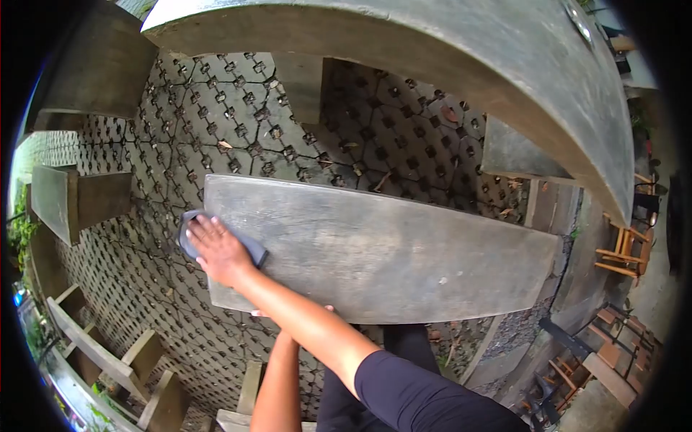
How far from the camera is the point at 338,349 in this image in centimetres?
27.3

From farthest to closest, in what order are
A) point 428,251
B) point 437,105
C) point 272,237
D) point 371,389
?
point 437,105
point 428,251
point 272,237
point 371,389

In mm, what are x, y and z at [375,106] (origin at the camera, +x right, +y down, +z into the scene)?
(127, -506, 843)

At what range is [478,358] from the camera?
127.2 cm

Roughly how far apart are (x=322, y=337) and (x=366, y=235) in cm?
22.4

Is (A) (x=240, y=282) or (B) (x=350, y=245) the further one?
(B) (x=350, y=245)

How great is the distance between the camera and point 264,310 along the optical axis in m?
0.34

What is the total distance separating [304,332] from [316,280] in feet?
0.52

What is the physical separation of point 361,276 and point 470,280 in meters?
0.30

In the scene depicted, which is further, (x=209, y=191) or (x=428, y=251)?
(x=428, y=251)

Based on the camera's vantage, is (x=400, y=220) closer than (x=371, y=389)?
No

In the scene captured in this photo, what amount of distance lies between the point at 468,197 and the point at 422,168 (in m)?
0.30

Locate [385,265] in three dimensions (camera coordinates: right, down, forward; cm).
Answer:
(8.5, 8.8, 47.0)

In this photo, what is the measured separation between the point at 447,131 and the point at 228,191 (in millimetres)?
936

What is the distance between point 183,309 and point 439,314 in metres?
1.23

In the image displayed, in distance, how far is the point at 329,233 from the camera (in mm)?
436

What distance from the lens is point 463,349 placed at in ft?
4.13

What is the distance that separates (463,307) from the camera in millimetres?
534

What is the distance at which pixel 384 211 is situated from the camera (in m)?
0.43

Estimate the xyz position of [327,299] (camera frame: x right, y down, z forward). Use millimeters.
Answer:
(-42, 167, 473)

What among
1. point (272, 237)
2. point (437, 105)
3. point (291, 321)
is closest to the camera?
point (291, 321)

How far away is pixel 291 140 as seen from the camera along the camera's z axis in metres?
0.84

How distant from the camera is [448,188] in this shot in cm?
95.7
